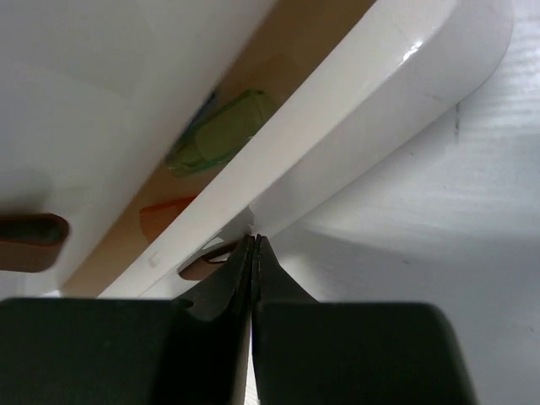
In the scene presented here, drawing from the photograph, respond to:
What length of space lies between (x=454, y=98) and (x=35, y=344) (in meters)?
0.134

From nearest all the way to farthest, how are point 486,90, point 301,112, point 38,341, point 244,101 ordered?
point 38,341 → point 301,112 → point 486,90 → point 244,101

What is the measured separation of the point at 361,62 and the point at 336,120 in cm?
1.6

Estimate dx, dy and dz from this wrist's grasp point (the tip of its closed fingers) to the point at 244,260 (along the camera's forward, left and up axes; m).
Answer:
(-0.036, 0.003, -0.001)

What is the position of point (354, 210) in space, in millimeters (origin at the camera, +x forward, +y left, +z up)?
(155, -40, -1)

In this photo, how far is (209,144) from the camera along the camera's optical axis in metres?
0.178

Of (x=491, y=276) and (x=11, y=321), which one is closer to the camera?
(x=11, y=321)

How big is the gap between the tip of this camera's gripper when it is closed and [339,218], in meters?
0.043

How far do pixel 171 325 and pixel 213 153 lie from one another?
15.0cm

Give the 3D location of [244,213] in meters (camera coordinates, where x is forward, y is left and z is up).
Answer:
(0.119, 0.009, -0.002)

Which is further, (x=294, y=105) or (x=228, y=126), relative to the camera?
(x=228, y=126)

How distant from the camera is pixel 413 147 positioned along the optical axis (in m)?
0.134

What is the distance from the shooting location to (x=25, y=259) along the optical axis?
3.94 inches

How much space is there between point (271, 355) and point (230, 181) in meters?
0.086

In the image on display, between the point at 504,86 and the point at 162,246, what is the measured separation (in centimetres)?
13.9

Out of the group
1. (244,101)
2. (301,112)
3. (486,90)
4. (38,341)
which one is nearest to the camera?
(38,341)

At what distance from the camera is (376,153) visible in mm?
133

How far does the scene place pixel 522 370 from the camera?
12.4cm

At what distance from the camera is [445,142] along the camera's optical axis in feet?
0.416

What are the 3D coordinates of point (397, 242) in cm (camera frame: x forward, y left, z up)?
(14.5, -5.6, -1.5)

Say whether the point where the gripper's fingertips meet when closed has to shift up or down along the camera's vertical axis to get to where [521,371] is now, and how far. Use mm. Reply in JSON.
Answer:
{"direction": "down", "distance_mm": 46}

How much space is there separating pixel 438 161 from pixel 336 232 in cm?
5.7

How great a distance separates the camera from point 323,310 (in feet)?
0.110

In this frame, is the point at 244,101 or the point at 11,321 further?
the point at 244,101

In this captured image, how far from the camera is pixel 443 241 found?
13.4 centimetres

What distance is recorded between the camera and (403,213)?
0.141 meters

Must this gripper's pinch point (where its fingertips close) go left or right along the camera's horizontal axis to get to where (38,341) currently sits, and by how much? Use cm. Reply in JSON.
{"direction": "left", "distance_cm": 1.6}
